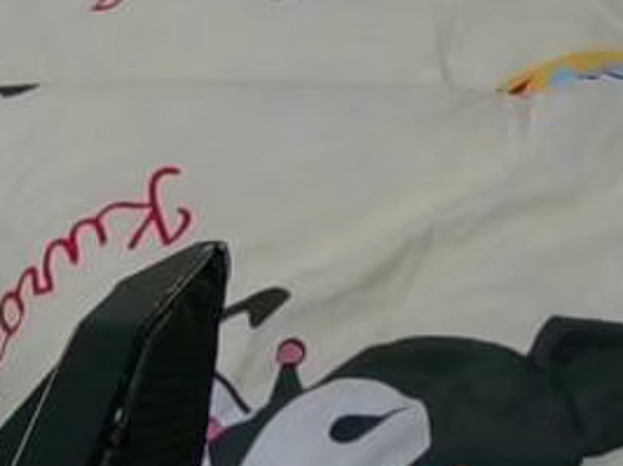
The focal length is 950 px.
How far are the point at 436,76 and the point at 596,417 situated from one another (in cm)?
28.5

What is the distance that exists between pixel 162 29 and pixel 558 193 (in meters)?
0.33

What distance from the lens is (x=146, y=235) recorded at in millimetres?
439

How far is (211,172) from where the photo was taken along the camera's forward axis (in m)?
0.46

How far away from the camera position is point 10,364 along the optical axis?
445mm

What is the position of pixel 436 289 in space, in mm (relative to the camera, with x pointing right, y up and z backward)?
(51, -23, -390)

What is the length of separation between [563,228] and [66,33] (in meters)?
0.39

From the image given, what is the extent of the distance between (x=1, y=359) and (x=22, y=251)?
0.05 metres

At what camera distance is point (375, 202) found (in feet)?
1.39

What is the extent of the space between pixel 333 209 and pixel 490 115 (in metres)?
0.09

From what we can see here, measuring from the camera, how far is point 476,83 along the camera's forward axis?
555 millimetres

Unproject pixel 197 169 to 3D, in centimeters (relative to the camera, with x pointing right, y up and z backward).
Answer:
(-5.3, 3.1, -45.8)

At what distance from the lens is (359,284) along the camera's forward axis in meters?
0.40

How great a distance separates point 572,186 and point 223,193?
0.520 ft

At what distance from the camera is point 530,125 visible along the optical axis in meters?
0.44

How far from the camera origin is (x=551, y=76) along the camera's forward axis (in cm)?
54.6

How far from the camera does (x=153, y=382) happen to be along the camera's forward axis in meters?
0.09

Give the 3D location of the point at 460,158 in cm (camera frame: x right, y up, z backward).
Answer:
(6.8, 3.5, -43.3)
